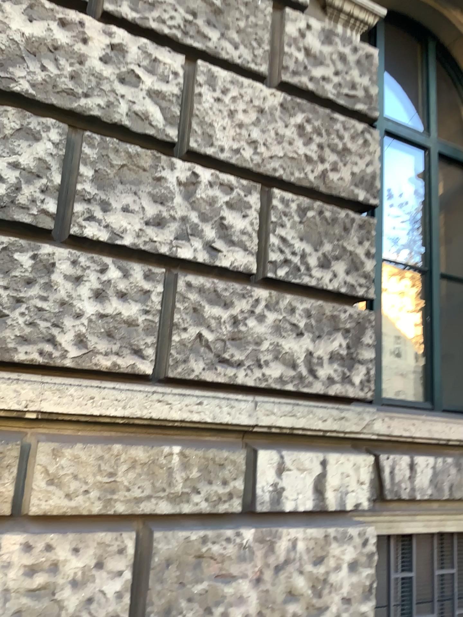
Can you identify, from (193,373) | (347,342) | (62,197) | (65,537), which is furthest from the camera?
(347,342)

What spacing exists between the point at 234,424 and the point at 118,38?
1.72m

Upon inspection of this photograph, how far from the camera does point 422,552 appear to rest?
3150 mm

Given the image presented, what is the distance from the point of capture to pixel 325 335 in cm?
245

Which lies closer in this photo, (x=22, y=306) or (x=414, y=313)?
(x=22, y=306)

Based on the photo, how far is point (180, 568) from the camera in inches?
76.3

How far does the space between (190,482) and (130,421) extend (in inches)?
13.4

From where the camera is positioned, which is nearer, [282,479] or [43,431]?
[43,431]

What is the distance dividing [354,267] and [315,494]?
1115mm

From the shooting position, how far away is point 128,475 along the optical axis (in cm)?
190

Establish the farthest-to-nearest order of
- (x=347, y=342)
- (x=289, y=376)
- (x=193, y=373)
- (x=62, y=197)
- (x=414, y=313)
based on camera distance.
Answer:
(x=414, y=313), (x=347, y=342), (x=289, y=376), (x=193, y=373), (x=62, y=197)

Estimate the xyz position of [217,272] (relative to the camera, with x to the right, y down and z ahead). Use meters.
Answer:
(-0.06, -0.13, 2.26)

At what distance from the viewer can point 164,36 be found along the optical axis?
2.31m

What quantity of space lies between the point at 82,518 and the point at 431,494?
2.09 metres

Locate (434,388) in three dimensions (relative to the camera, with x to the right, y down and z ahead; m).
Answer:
(1.40, 0.59, 3.53)

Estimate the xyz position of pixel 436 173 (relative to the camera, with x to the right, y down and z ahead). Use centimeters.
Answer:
(157, -98, 390)

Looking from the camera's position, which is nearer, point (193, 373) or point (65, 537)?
point (65, 537)

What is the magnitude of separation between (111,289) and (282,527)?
1.23 meters

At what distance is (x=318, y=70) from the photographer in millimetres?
2717

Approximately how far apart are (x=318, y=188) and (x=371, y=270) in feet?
1.70

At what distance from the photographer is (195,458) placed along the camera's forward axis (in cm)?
205

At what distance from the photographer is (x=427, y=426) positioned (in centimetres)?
295

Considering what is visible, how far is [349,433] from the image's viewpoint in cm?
244
